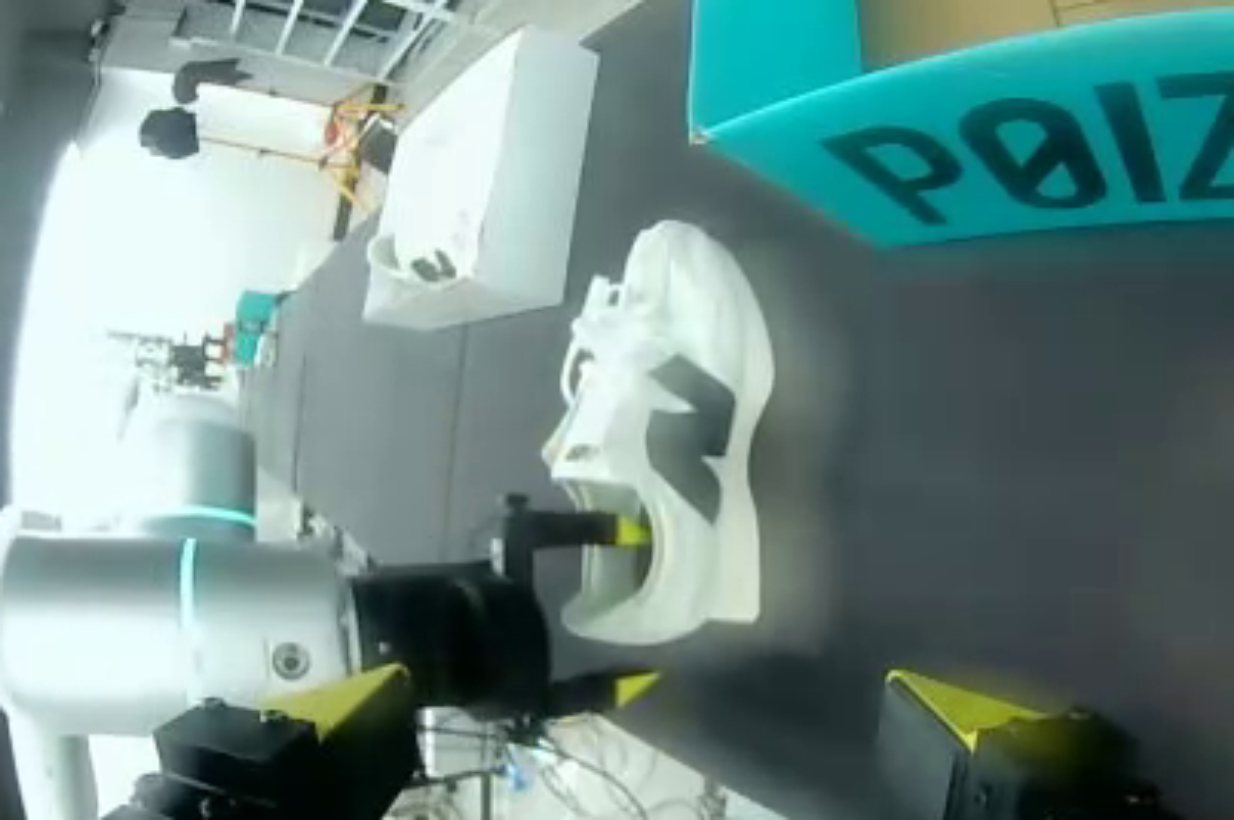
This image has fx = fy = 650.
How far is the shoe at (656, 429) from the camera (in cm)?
43.0
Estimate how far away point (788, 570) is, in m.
0.400
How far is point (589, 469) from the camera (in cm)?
37.7
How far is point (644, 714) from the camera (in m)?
0.495
